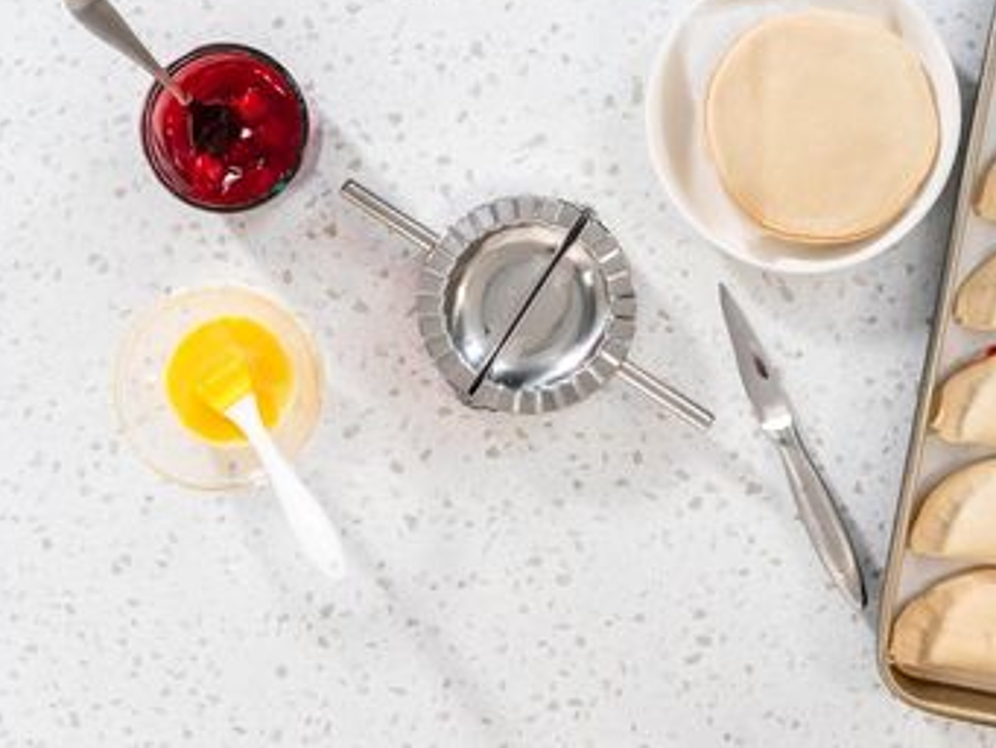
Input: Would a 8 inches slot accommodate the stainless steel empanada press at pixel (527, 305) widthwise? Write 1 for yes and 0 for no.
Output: 1
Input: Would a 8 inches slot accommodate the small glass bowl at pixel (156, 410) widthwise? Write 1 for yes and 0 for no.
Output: 1
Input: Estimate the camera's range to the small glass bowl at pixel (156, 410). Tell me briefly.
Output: Close to 43.1 inches.
